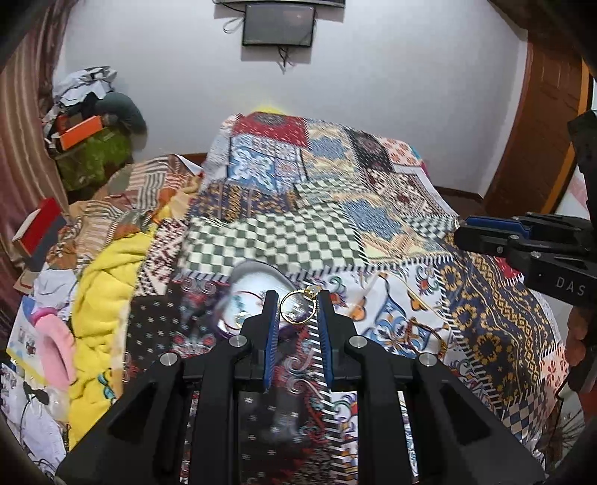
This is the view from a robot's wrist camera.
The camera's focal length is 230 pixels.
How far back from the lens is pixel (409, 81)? 1137 millimetres
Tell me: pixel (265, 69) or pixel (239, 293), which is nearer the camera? pixel (239, 293)
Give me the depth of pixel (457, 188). 1802 millimetres
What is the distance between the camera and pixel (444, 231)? 398 millimetres
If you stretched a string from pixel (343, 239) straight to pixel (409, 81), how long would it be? 1512 millimetres
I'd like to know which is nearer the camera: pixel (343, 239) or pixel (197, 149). pixel (343, 239)
